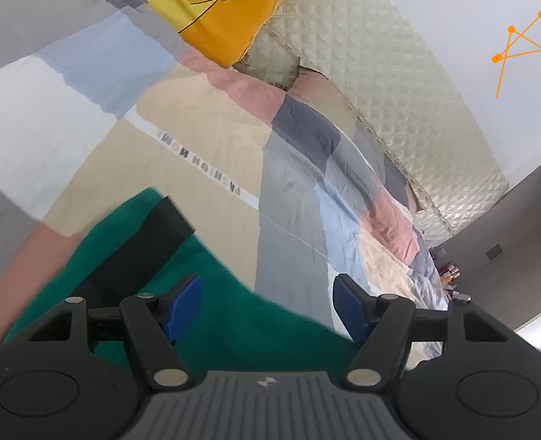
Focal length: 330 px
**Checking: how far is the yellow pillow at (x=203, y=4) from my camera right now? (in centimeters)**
From where the picture was taken, the yellow pillow at (x=203, y=4) is about 68.4 cm away.

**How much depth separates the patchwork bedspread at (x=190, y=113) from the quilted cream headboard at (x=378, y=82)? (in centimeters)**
The extra depth of the quilted cream headboard at (x=378, y=82) over the patchwork bedspread at (x=190, y=113) is 48.5 cm.

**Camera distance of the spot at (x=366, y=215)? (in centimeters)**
Relative to the camera, the spot at (x=366, y=215) sits at a depth of 82.8 cm.

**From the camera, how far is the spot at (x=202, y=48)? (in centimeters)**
From where the picture was taken, the spot at (x=202, y=48) is about 70.0 cm away.

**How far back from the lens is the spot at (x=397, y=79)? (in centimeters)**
The spot at (x=397, y=79) sits 98.2 cm from the camera.

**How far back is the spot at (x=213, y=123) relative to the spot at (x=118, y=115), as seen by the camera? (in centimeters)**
From the viewpoint, the spot at (x=213, y=123) is farther than the spot at (x=118, y=115) by approximately 16.8 cm.

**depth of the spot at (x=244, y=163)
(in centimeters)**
The z-distance from the camera to the spot at (x=244, y=163) is 55.3 cm.

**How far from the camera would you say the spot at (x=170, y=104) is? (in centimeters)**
The distance from the camera to the spot at (x=170, y=104) is 47.6 cm.

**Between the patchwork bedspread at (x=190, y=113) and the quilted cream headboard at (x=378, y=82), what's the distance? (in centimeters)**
A straight line from the patchwork bedspread at (x=190, y=113) to the quilted cream headboard at (x=378, y=82) would be 74.0 cm long.

